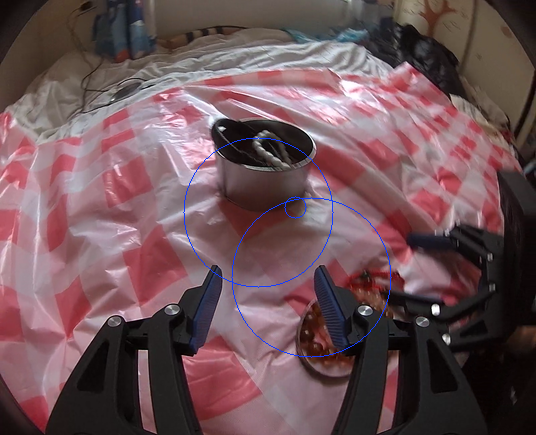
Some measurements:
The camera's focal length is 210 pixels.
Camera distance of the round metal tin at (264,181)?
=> 168mm.
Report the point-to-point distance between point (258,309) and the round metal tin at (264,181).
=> 101mm.
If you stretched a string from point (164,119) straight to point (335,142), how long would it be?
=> 260mm.
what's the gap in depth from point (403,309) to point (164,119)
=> 138mm.
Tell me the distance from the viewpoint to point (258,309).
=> 141mm.
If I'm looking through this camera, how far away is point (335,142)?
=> 248mm.
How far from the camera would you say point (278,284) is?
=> 153mm.
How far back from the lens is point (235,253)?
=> 165mm.
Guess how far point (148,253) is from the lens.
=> 159mm.
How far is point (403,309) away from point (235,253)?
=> 152mm.
